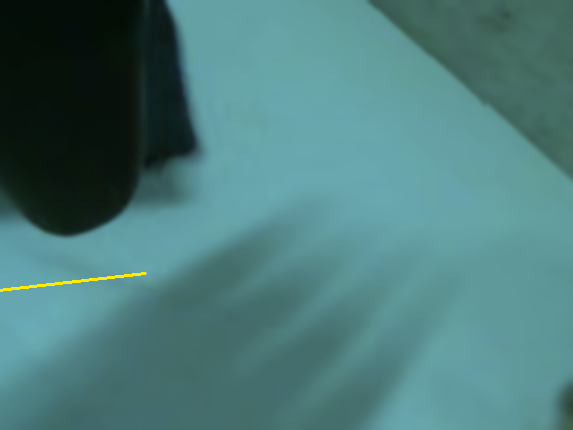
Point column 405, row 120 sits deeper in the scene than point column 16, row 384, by 29.5 cm.
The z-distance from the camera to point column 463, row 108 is 60.3 cm.
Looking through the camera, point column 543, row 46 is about 61.3 cm away.
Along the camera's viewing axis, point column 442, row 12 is 65.2 cm out.
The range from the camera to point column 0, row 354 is 20.6 cm.
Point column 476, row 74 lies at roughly 65.3 cm from the camera.
